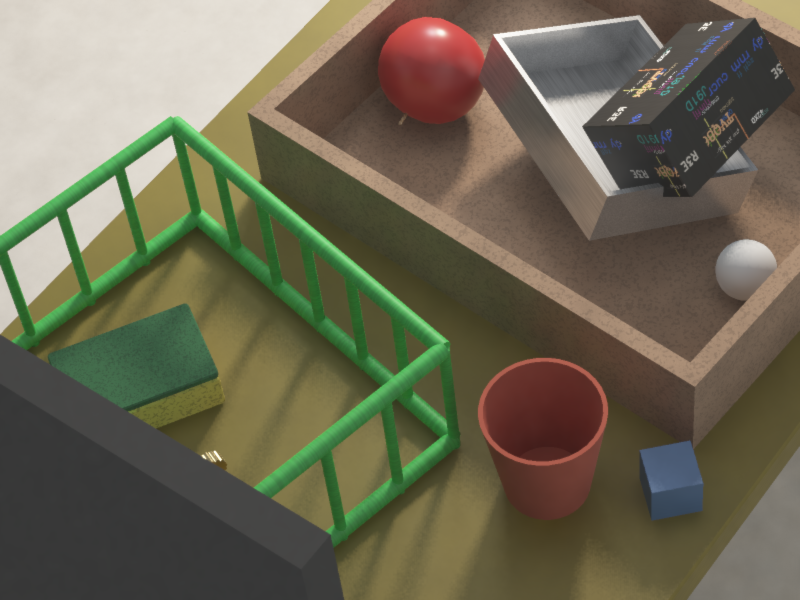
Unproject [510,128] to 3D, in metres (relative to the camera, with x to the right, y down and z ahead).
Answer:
(0.083, -0.130, 1.711)

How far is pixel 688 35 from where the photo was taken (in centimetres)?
161.7

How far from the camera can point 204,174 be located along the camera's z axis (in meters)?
1.713

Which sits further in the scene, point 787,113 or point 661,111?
point 787,113

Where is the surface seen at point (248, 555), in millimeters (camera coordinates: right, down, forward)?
(-64, 108, 957)

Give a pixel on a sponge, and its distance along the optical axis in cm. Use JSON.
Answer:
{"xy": [148, 367], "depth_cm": 156.2}

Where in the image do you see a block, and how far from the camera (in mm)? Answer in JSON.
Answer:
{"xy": [671, 480], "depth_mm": 1475}

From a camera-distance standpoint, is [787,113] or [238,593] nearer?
[238,593]

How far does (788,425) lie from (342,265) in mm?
322

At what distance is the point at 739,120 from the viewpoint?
1.573 m

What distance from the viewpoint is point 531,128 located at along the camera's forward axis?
1.616 metres

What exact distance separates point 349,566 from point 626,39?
474mm

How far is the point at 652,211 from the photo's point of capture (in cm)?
158.2

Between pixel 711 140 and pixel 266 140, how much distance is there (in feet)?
1.072

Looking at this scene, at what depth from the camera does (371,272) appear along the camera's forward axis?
1643mm

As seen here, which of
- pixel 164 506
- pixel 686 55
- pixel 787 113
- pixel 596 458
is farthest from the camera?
pixel 787 113

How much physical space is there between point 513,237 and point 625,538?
264 mm

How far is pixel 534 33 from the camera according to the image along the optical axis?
1.653 m

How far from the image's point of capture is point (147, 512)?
3.278 feet
